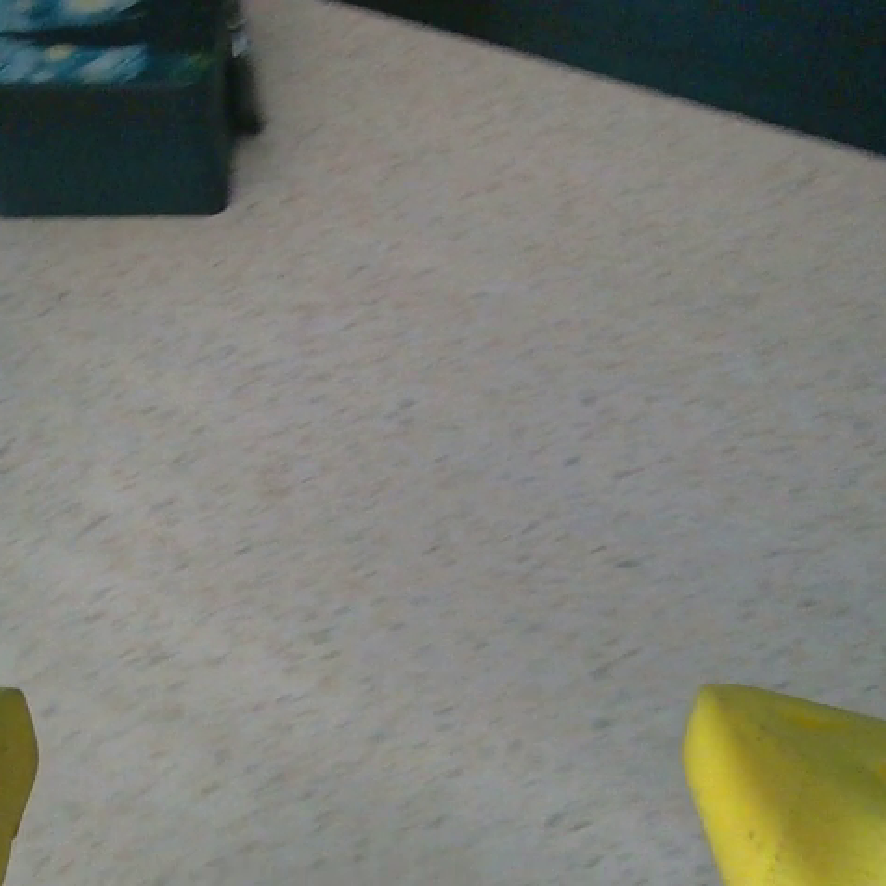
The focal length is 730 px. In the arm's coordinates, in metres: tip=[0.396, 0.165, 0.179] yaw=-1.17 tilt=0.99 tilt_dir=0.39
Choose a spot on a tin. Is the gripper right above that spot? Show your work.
Tin: at (84, 112)
Where the gripper would land: (344, 817)
Gap right in the image ≈ -0.112 m
Gap up in the image ≈ 0.266 m
Image right, in the arm's axes = (cos(yaw), sin(yaw)) = (cos(-1.17), sin(-1.17)) = (0.390, -0.921)
Image up, in the arm's axes = (-sin(yaw), cos(yaw)) = (0.921, 0.390)
Move = gap right × image right + gap up × image up = -0.112 × (0.390, -0.921) + 0.266 × (0.921, 0.390) = (0.201, 0.207) m
New position = tip + move = (0.396, 0.165) + (0.201, 0.207) = (0.597, 0.372) m
Length of the move = √(0.201² + 0.207²) = 0.289 m
Lined up (within 0.02 m)? 0.289 ≥ 0.02, so no
